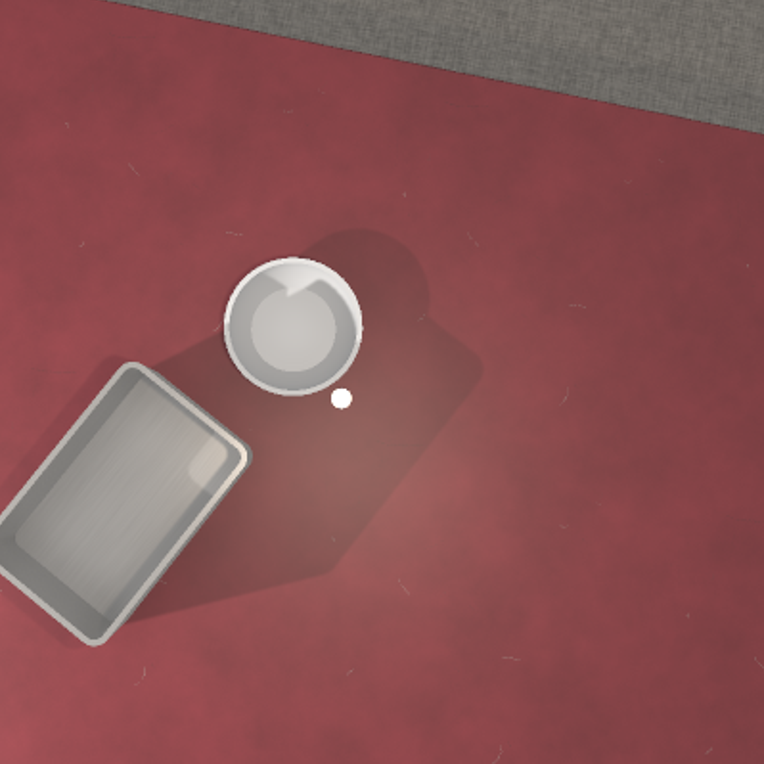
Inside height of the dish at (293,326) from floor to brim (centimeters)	3.2
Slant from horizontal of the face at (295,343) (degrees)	0
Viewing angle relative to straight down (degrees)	5
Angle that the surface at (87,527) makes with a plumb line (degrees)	90
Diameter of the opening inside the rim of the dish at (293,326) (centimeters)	11.5
